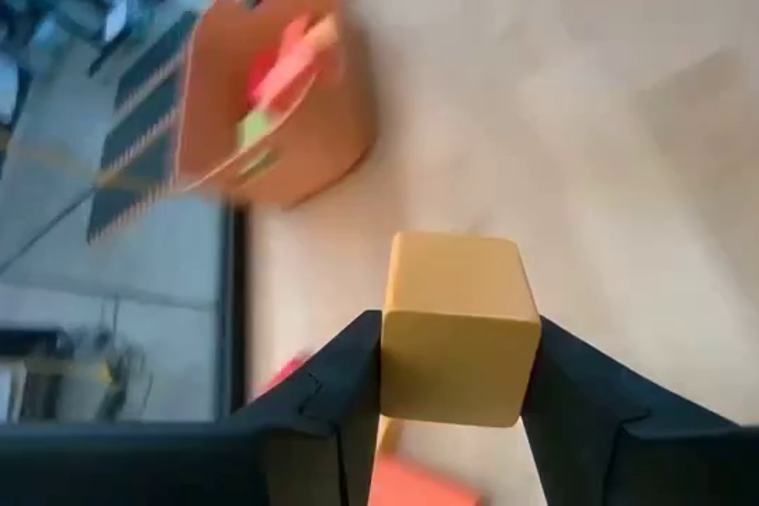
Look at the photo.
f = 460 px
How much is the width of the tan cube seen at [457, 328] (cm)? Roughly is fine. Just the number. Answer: 3
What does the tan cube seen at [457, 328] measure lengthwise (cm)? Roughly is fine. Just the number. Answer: 4
